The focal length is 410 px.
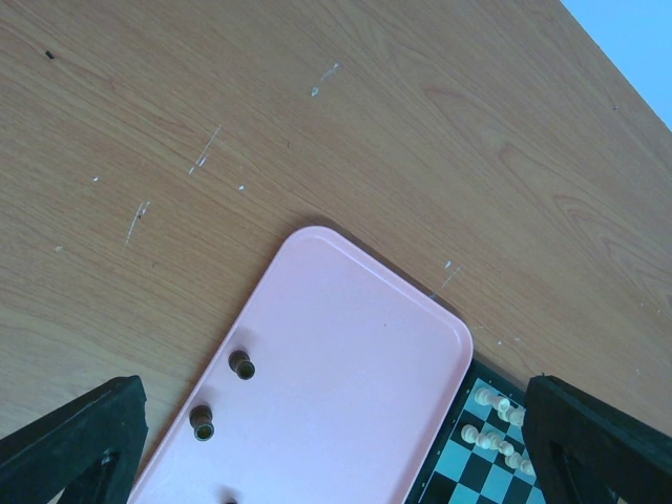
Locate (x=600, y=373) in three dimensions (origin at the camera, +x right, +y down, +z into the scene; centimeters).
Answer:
(32.2, 14.3, 48.9)

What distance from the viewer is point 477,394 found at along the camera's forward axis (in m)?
0.398

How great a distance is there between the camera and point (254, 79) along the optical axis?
1.103ft

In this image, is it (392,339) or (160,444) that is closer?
(160,444)

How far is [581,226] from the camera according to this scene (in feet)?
1.571

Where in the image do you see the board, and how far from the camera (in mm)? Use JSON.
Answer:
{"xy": [467, 474], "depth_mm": 395}

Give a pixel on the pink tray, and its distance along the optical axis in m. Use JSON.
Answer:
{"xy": [357, 348], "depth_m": 0.366}

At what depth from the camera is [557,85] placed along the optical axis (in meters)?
0.467

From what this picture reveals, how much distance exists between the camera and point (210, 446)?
31.7cm

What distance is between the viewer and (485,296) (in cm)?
42.4

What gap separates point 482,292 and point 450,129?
16.8 cm

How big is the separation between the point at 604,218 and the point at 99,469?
0.567m

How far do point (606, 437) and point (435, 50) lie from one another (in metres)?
0.413

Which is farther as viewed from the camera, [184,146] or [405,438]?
[405,438]

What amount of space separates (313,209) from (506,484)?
1.113 ft

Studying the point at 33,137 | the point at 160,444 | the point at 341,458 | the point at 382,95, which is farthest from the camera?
the point at 382,95

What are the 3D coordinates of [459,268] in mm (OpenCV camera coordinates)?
(128, 14, 412)

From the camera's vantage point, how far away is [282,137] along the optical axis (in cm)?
34.5

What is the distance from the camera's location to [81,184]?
0.947 feet
